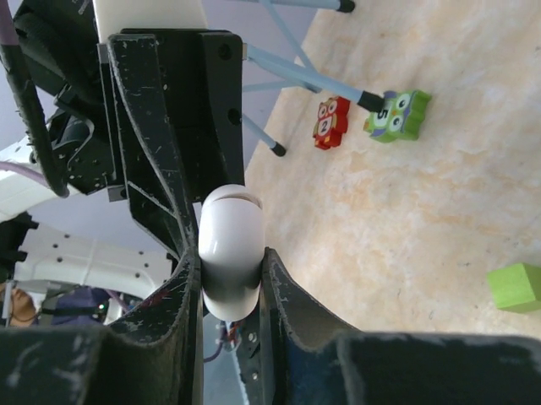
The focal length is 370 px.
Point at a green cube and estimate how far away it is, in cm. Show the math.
Position in the image: (519, 283)
Edge pixels: (514, 264), (529, 312)
Size in the image = √((529 − 514)² + (312 − 264)²) = 50 px
Actual size ≈ 3.2 cm
Distance from the camera = focal length × actual size ÷ size in the image = 370 × 3.2 ÷ 50 = 23.7 cm
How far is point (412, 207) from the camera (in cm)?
35.4
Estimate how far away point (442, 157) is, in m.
0.338
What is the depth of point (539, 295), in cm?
22.3
